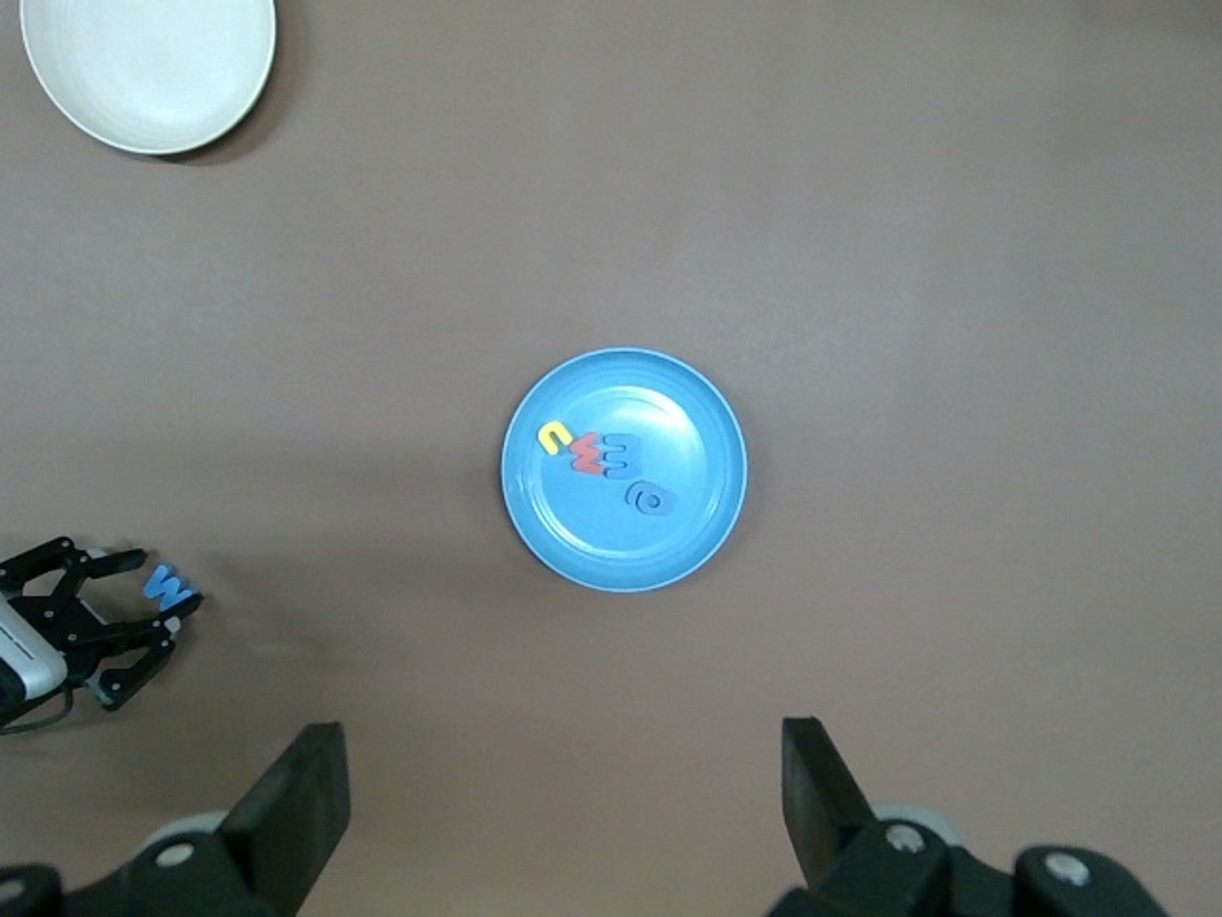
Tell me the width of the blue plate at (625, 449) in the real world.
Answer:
~196 millimeters.
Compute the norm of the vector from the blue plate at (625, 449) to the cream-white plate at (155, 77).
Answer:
~478 millimeters.
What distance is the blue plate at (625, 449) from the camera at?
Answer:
~610 millimeters.
